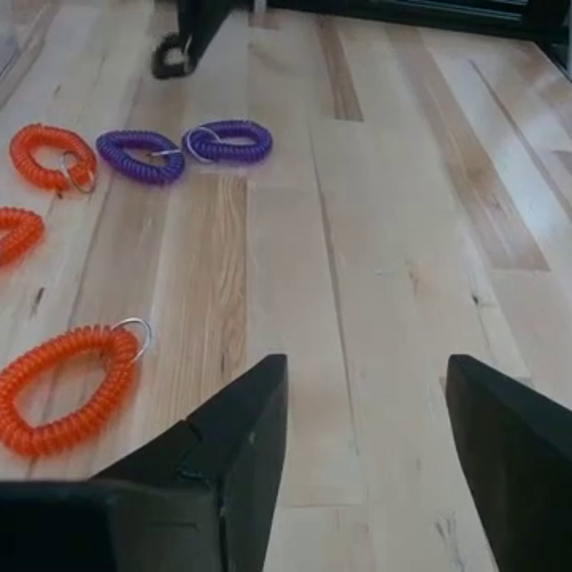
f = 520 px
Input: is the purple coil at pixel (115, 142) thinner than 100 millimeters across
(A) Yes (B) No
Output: A
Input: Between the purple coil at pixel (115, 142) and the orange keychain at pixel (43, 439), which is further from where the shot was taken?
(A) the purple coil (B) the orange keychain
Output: A
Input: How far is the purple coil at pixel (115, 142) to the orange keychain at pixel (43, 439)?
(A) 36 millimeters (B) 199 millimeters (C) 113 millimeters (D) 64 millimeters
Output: B
